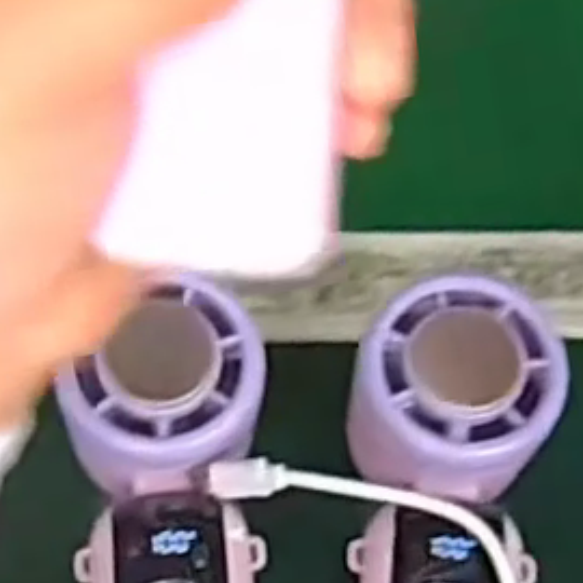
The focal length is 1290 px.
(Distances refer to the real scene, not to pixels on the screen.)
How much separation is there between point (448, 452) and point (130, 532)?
8.7 cm

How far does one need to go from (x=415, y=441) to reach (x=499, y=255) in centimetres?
11.1

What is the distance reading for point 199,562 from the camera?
0.332 metres

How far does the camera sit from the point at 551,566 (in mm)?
475

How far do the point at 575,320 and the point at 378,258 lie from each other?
0.227 ft

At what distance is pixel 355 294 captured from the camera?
1.386 feet

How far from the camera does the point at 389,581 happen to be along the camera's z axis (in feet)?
1.092

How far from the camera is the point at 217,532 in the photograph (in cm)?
33.6

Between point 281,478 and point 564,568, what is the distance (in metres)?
0.186

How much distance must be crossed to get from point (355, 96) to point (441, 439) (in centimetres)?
15.3

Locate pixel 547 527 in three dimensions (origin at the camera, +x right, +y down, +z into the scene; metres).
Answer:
(0.095, 0.088, 0.475)

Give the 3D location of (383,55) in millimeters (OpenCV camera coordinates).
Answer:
(15, -37, 209)

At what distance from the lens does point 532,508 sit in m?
0.477

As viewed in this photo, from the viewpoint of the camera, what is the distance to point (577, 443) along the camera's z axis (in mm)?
478

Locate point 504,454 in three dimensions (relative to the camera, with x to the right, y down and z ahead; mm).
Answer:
(57, 44, 341)

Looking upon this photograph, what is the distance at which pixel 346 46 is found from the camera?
0.208 meters

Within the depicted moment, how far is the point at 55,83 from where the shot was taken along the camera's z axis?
0.179 metres
